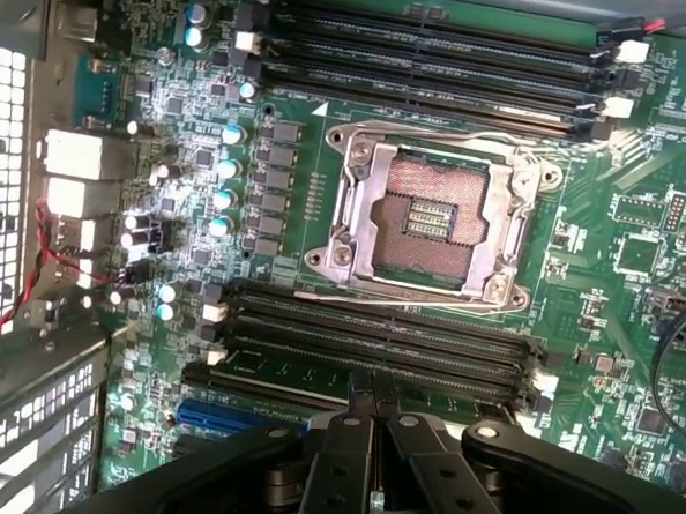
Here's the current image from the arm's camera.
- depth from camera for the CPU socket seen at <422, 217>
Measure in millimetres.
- 202 millimetres.
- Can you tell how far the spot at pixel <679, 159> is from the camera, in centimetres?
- 18.9 centimetres.
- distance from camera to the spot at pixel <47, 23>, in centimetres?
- 17.3 centimetres.
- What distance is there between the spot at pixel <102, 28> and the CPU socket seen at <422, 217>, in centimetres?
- 15.4 centimetres.
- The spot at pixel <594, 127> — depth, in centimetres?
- 17.1 centimetres.
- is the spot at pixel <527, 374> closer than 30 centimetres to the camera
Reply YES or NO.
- YES.
